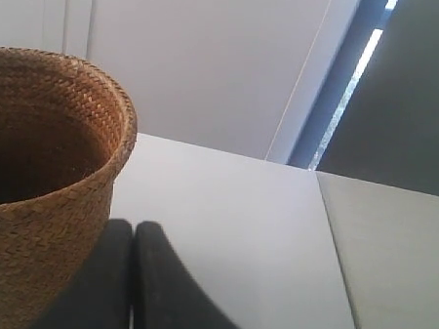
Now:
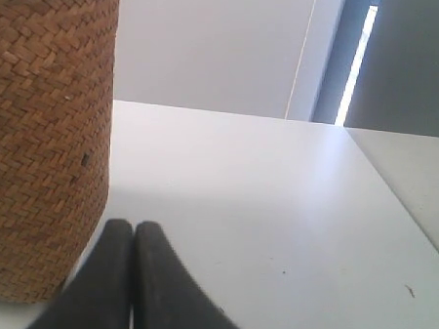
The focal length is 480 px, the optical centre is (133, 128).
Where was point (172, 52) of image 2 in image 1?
[181, 56]
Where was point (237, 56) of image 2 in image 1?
[242, 65]
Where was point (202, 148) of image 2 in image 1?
[188, 193]
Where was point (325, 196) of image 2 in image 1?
[279, 254]
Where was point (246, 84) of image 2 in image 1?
[247, 90]
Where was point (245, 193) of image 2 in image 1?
[215, 247]
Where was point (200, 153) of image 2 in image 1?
[186, 199]
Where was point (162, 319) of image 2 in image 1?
on the gripper
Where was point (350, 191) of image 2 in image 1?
[301, 250]
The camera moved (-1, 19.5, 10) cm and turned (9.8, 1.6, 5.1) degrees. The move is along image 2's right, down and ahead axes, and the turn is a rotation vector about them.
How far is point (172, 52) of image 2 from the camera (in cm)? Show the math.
Match in image 1: (181, 56)
Lens distortion: small
With the camera's turn undone = (181, 56) rotated by (-9.8, -1.6, -5.1) degrees = (164, 135)
Parallax in y = 135 − 52 = 83 px
Pixels from centre = 135 − 128 = 7 px
Depth = (focal length × move down − pixels from centre × move ahead) / parallax = (480 × 19.5 − 7 × 10) / 83 = (9360 − 70) / 83 = 9290 / 83 = 111.9 cm
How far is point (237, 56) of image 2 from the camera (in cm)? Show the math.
Match in image 1: (242, 65)
Lens distortion: small
With the camera's turn undone = (242, 65) rotated by (-9.8, -1.6, -5.1) degrees = (225, 139)
Parallax in y = 139 − 56 = 83 px
Pixels from centre = 139 − 128 = 11 px
Depth = (focal length × move down − pixels from centre × move ahead) / parallax = (480 × 19.5 − 11 × 10) / 83 = (9360 − 110) / 83 = 9250 / 83 = 111.4 cm
